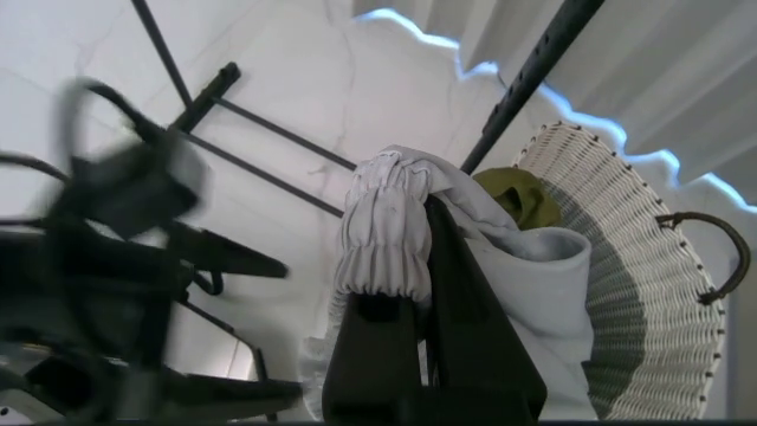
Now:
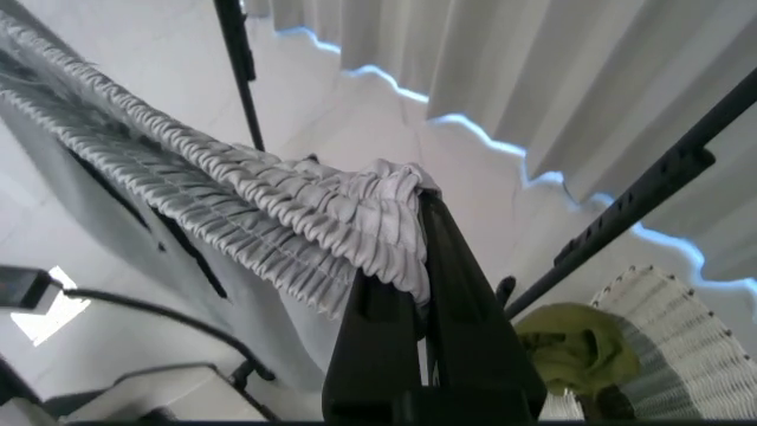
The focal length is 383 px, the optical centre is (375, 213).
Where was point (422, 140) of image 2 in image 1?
[351, 39]
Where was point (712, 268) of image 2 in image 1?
[633, 142]
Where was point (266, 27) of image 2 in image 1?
out of view
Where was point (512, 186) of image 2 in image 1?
[447, 81]
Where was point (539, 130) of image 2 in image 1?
[470, 18]
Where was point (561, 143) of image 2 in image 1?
[492, 28]
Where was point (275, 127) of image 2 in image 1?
[185, 36]
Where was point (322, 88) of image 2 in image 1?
out of view
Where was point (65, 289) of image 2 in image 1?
out of view
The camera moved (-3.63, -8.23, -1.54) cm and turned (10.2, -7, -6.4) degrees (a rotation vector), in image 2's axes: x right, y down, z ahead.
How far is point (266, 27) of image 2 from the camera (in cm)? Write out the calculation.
Same point in image 1: out of view, so can't triangulate
Depth ≈ 163.5 cm
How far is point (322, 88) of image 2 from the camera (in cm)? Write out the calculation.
Same point in image 1: out of view, so can't triangulate
Depth ≈ 146.6 cm
